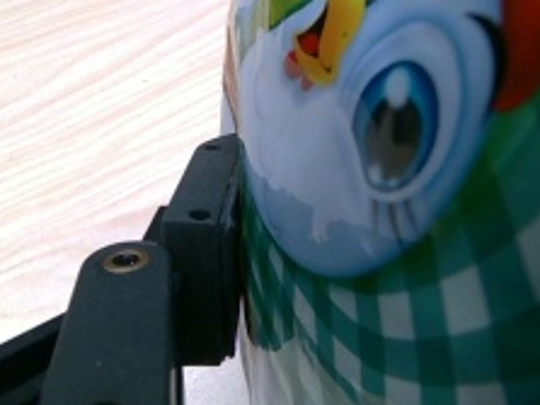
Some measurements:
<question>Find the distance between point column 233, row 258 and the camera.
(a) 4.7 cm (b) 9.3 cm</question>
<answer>b</answer>
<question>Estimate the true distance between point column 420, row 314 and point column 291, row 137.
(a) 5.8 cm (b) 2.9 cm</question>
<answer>b</answer>
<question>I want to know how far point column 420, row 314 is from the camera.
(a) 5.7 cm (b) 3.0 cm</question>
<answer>a</answer>
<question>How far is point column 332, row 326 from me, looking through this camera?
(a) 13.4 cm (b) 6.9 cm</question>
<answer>b</answer>
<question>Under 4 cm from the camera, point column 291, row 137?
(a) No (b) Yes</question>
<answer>a</answer>
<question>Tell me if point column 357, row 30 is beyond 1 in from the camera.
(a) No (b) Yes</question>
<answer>b</answer>
